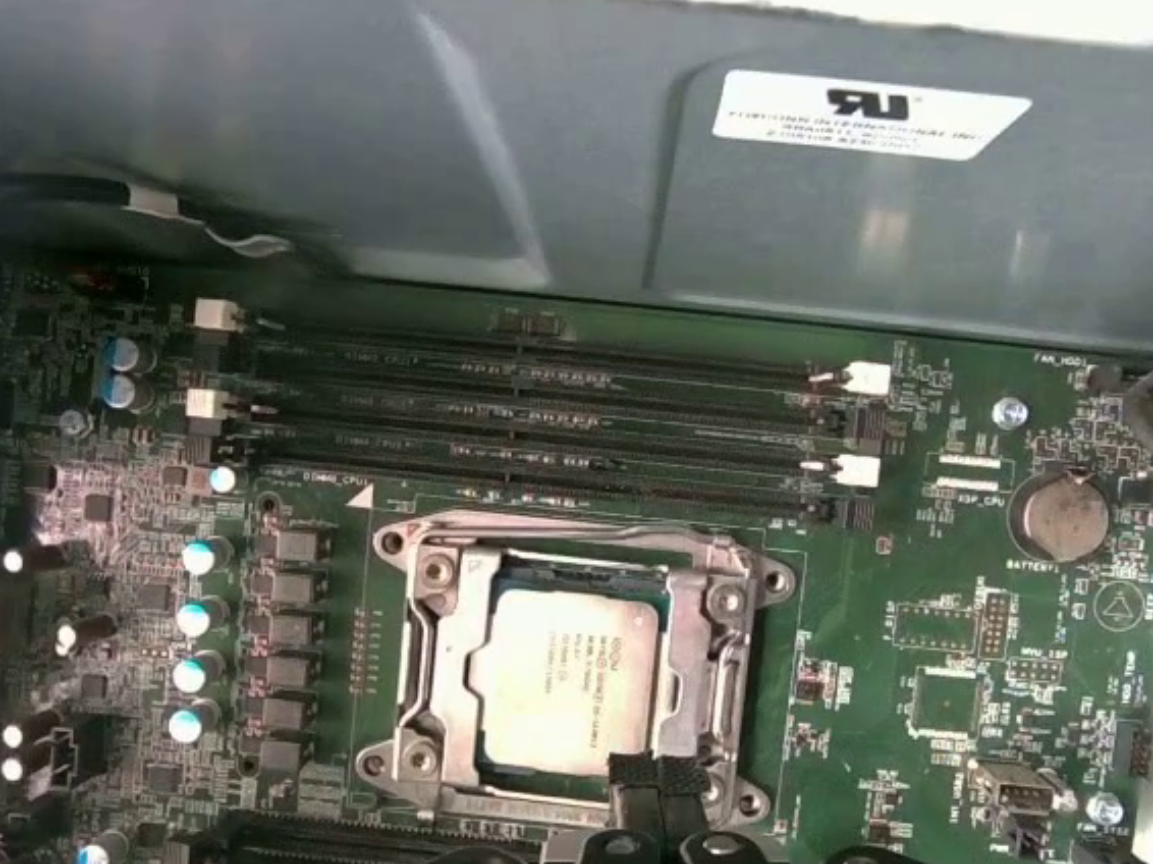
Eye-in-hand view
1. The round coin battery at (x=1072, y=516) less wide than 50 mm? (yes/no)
yes
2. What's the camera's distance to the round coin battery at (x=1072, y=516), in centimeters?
roughly 19.2 cm
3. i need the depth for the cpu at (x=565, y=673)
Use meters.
roughly 0.194 m
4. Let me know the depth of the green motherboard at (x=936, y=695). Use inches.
roughly 7.9 in
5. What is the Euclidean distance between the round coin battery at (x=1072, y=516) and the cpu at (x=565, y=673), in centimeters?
roughly 12.8 cm
